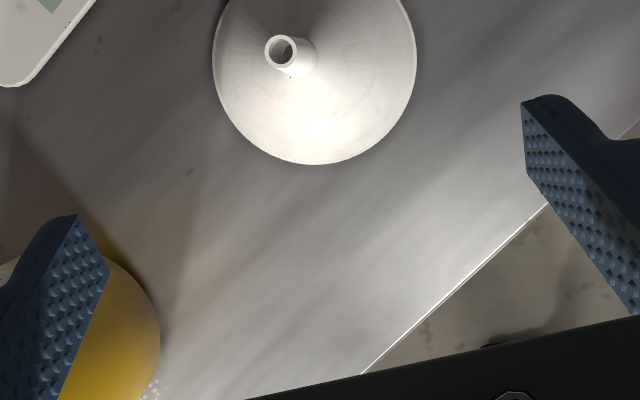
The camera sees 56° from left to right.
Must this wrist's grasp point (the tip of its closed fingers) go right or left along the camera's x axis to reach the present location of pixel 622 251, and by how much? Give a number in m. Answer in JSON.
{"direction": "right", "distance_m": 0.055}

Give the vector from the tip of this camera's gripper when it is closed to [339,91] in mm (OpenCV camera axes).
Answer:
(14, -51, 142)

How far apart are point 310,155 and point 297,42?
0.117 metres

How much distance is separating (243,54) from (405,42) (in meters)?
0.087

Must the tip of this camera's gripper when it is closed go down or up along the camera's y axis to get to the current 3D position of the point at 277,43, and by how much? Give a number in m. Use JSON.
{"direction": "up", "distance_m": 0.059}

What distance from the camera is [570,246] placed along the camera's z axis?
49.24 inches

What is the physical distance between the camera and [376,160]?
35.1 cm

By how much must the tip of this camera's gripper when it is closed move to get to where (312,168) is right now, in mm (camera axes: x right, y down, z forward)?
(0, -17, 203)

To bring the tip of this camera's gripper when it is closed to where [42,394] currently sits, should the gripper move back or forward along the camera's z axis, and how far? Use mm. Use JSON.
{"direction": "back", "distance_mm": 34}

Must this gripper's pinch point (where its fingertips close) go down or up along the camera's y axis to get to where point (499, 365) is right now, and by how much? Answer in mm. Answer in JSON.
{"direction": "down", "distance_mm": 19}

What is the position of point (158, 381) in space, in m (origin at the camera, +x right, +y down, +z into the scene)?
(-0.104, 0.117, 0.391)

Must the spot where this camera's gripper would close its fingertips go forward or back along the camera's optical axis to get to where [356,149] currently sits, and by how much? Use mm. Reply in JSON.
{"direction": "forward", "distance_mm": 189}

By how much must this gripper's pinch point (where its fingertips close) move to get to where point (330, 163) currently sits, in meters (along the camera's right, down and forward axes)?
(0.011, -0.019, 0.202)

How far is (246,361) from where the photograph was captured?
0.383m

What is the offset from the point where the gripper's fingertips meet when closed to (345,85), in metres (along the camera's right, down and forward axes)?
(0.017, -0.054, 0.142)

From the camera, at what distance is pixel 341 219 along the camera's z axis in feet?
1.181

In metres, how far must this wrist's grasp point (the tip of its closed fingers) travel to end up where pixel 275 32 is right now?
0.153

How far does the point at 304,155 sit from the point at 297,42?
11.7cm

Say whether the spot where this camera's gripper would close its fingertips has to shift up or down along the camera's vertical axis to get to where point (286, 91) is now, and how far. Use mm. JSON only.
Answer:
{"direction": "up", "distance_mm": 50}

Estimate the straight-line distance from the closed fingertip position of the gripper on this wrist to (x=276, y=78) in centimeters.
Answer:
14.4
